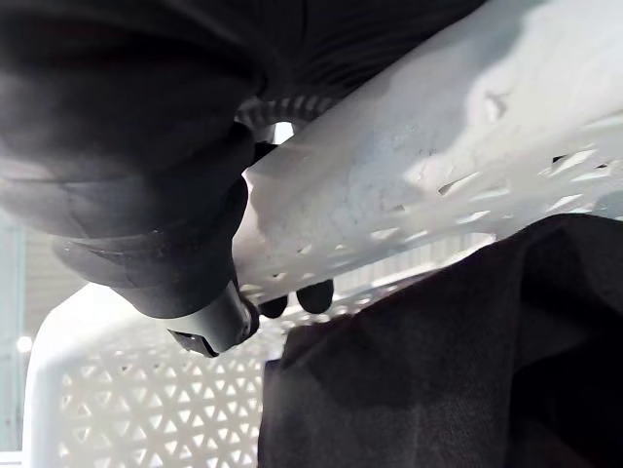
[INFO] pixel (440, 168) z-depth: 7.0 centimeters
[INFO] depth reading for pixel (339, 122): 7.5 centimeters
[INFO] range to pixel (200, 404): 20.1 centimeters
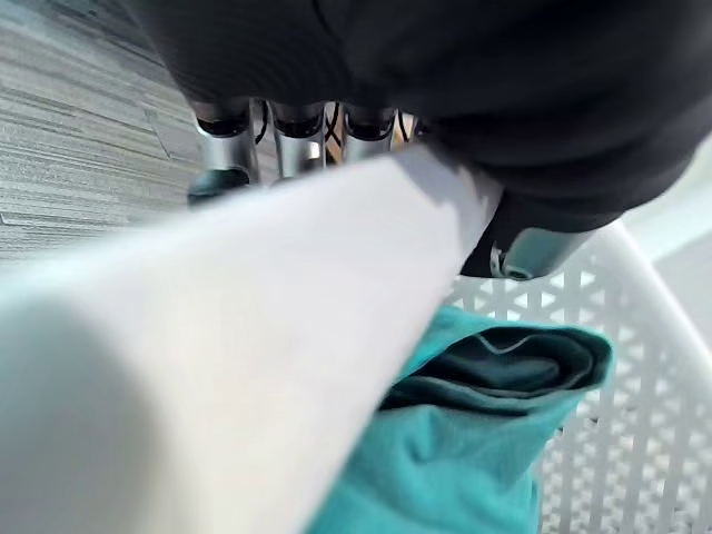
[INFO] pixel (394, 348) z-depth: 6.9 centimeters
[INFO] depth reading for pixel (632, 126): 5.4 centimeters
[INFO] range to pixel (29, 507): 3.6 centimeters
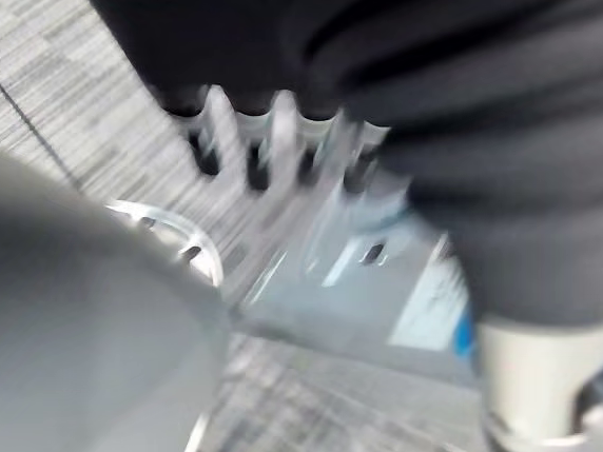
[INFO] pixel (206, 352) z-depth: 15.0 centimeters
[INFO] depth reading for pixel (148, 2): 6.6 centimeters
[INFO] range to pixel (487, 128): 5.9 centimeters
